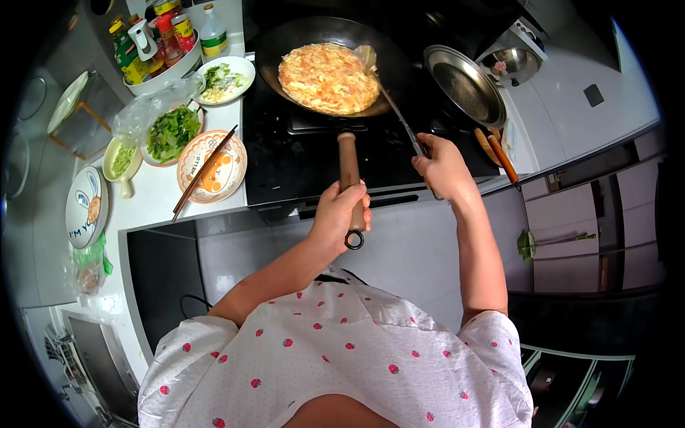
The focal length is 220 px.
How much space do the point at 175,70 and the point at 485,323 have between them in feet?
2.57

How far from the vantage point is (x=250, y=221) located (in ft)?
3.31

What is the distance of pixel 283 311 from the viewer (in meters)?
0.22

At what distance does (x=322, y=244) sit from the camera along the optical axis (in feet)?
0.90

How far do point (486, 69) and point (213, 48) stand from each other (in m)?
1.04

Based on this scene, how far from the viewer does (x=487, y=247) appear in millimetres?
237

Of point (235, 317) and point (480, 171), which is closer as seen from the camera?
point (235, 317)

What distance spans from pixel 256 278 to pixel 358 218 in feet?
0.52

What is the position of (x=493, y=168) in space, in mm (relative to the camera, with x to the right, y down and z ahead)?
(614, -171, 697)

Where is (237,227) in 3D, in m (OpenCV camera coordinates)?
(-0.528, 0.080, 1.064)

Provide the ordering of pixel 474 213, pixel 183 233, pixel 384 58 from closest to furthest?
1. pixel 474 213
2. pixel 384 58
3. pixel 183 233

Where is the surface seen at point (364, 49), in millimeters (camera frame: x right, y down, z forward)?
(66, -421, 450)

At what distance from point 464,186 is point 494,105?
1.948ft

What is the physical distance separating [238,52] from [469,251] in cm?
79.7

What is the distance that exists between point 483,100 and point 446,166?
0.58 meters

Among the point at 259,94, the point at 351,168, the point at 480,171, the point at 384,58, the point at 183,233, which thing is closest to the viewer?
the point at 351,168

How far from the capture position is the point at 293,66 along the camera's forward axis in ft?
1.40

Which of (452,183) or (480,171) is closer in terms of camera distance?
(452,183)

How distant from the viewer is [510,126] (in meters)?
0.68

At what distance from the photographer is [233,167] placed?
0.46m

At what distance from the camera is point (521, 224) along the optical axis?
1668 mm

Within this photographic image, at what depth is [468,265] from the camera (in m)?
0.26

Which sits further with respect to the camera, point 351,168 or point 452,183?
point 351,168
